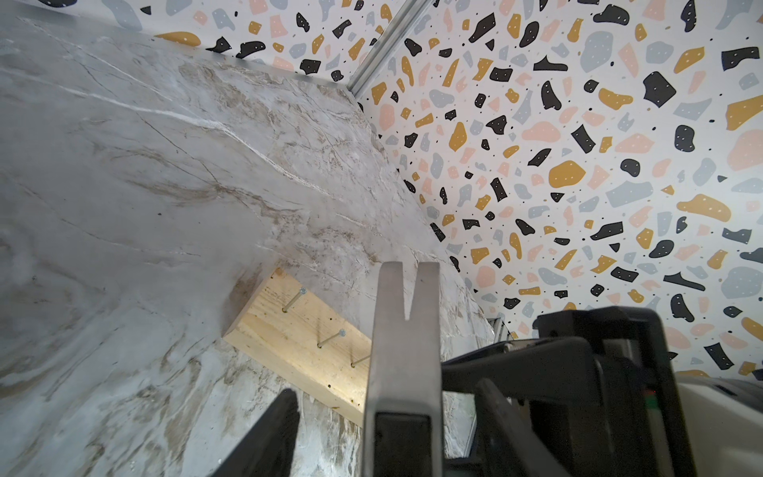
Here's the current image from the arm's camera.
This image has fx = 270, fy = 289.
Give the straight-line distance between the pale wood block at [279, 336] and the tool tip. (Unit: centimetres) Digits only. 19.6
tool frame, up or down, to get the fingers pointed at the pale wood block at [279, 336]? down
